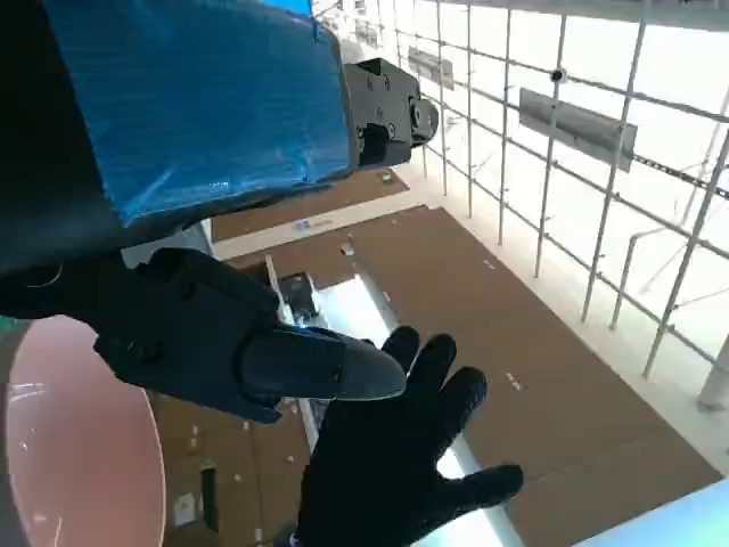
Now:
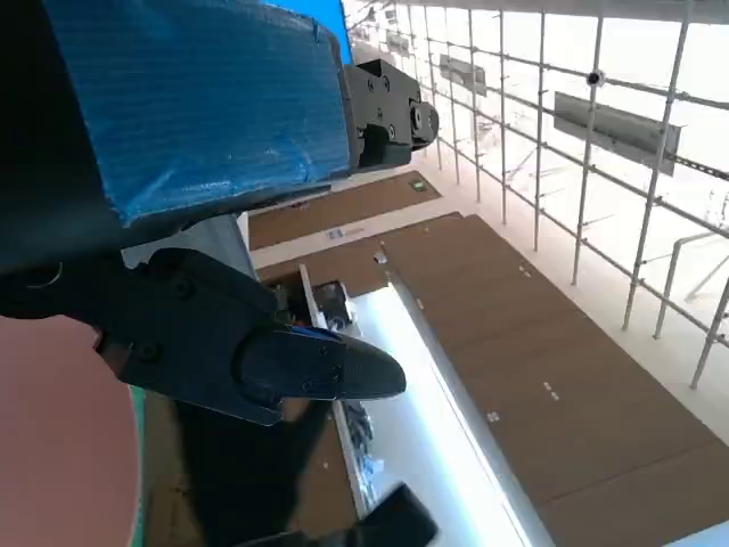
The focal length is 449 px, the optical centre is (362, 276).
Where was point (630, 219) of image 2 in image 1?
[589, 214]
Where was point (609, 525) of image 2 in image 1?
[567, 509]
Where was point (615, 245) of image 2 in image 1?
[576, 239]
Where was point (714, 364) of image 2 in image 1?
[666, 353]
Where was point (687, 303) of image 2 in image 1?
[641, 295]
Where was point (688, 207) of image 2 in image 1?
[643, 204]
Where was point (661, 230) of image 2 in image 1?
[617, 225]
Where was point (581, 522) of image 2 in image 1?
[541, 507]
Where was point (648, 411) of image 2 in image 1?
[604, 400]
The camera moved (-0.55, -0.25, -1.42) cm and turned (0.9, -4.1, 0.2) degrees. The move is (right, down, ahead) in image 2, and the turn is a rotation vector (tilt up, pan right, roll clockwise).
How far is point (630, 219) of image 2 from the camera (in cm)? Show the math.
Match in image 1: (589, 214)
Lens distortion: small
With the camera's turn undone = (589, 214) rotated by (-0.9, 4.1, -0.2) degrees = (630, 218)
Parallax in y = 218 - 219 = -1 px, too small to triangulate
Estimated depth: about 290.3 cm
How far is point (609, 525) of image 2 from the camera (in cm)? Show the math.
Match in image 1: (567, 509)
Lens distortion: small
With the camera's turn undone = (567, 509) rotated by (-0.9, 4.1, -0.2) degrees = (610, 526)
Parallax in x = 610 - 609 = 1 px, too small to triangulate
Estimated depth: about 177.4 cm
